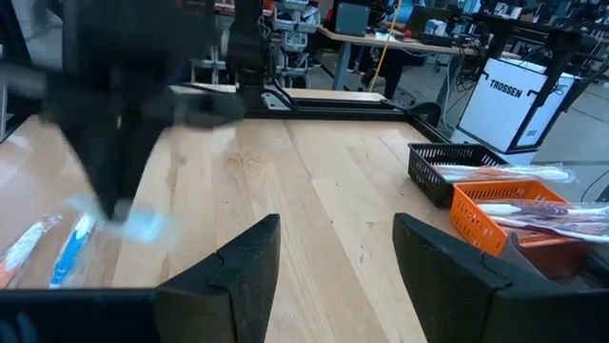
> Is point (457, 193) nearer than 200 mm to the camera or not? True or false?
False.
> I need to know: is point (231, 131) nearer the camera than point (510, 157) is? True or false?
True.
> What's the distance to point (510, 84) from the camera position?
2132 mm.
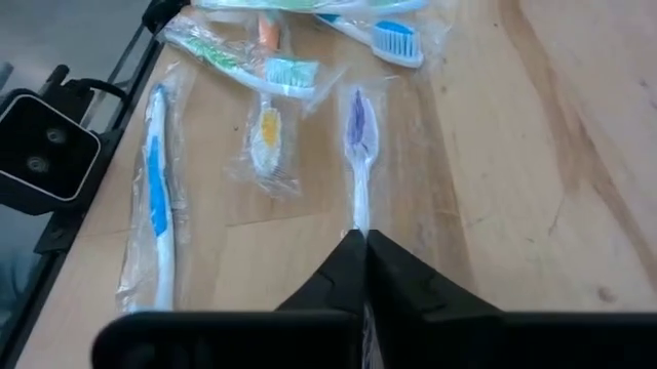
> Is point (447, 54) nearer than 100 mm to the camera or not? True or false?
False.
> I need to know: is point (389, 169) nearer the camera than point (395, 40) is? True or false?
True.
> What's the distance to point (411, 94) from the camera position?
151 mm.
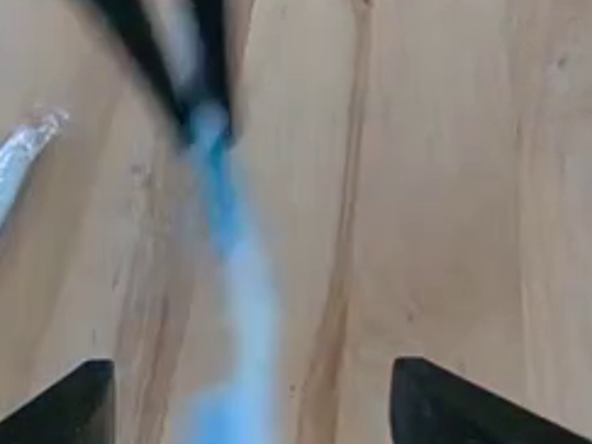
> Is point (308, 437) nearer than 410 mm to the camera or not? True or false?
True.
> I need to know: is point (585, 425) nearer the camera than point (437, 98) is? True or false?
True.
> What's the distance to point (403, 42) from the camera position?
293 mm.
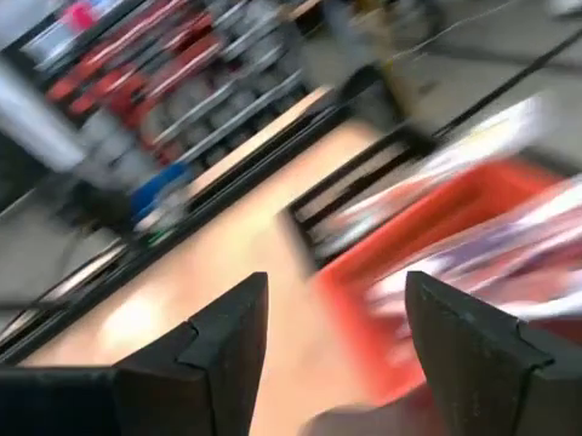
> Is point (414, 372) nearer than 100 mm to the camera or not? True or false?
False.
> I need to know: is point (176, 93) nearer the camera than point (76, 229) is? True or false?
False.
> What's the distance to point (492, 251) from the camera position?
214 mm.
